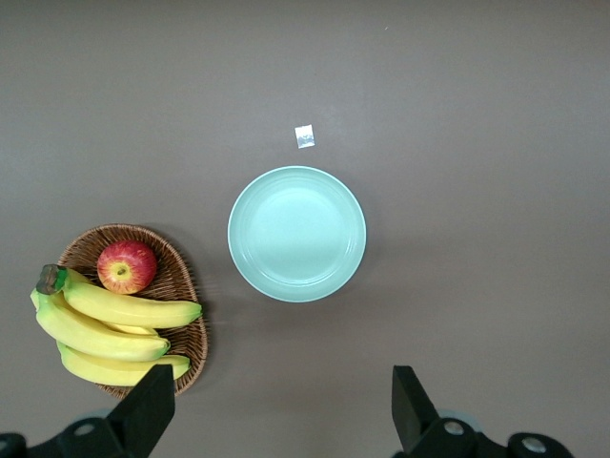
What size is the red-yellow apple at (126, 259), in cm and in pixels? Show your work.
Physical size ≈ 7.3 cm
Edge pixels: (126, 239), (126, 293)
Size in the image = 293 − 239 = 54 px
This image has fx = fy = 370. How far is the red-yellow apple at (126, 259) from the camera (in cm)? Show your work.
Distance = focal length × physical size ÷ size in the image = 370 × 7.3 ÷ 54 = 50.0 cm
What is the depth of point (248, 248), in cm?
54.8
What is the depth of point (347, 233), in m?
0.54
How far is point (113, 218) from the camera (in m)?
0.56
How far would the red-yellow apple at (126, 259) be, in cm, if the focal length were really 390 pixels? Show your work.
Distance = focal length × physical size ÷ size in the image = 390 × 7.3 ÷ 54 = 52.7 cm
